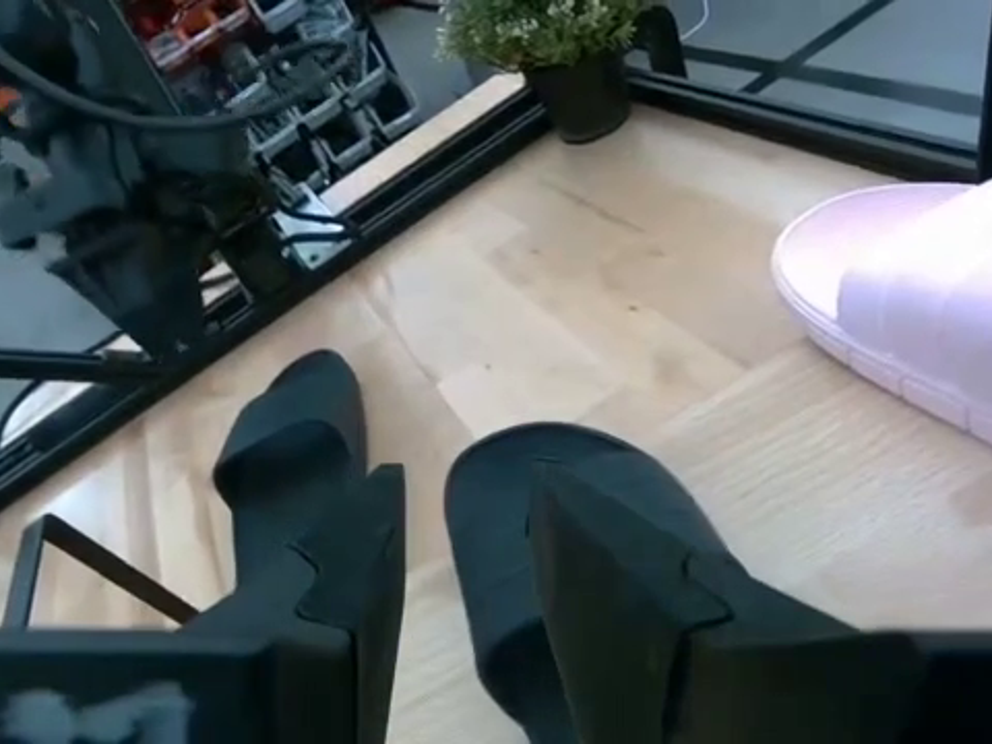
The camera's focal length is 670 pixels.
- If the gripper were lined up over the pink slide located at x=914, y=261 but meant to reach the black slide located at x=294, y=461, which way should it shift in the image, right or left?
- Left.
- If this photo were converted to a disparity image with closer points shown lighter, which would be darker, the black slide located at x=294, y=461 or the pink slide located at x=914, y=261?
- The black slide.
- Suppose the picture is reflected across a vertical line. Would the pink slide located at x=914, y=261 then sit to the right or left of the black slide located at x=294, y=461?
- Left.
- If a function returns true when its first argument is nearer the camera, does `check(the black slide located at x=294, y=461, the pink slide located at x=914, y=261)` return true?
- No.
